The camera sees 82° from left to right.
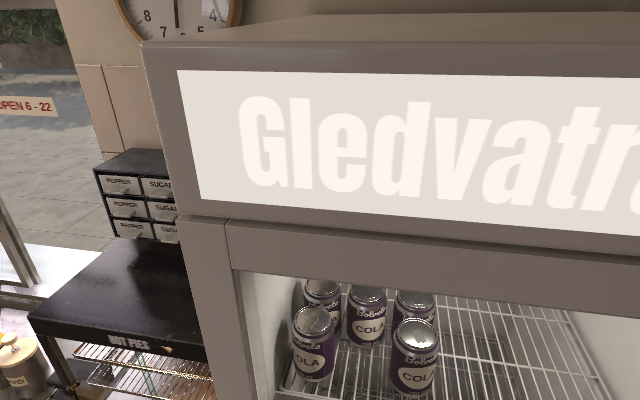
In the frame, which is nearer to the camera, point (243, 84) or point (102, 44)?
point (243, 84)

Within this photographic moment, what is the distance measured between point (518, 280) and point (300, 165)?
20.1 cm

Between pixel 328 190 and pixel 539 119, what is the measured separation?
15.6 cm

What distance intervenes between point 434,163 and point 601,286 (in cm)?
16.7

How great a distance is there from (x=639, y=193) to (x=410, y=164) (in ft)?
0.51

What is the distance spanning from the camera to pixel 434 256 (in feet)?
1.00

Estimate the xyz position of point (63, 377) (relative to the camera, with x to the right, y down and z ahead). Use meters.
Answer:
(-0.656, 0.454, 0.939)

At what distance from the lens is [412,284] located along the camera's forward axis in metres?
0.32

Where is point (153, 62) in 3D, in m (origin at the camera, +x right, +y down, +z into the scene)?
(-0.126, -0.104, 0.278)

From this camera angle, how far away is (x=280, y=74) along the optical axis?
263 millimetres

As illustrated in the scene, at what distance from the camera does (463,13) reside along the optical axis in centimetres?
72.4

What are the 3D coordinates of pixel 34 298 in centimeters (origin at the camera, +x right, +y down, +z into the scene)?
(-118.4, 40.8, 152.3)

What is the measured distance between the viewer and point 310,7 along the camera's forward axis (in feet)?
2.66

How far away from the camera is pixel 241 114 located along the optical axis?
0.28m

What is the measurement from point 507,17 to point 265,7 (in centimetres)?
52.2

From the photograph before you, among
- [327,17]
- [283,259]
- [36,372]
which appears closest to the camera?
[283,259]

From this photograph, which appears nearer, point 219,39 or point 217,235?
point 219,39

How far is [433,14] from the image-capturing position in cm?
69.9

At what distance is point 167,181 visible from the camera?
90.9cm

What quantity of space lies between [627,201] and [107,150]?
3.945ft

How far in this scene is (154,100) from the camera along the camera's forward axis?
29.3cm

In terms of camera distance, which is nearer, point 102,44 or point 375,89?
point 375,89

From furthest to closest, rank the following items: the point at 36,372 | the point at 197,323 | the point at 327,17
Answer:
1. the point at 36,372
2. the point at 197,323
3. the point at 327,17
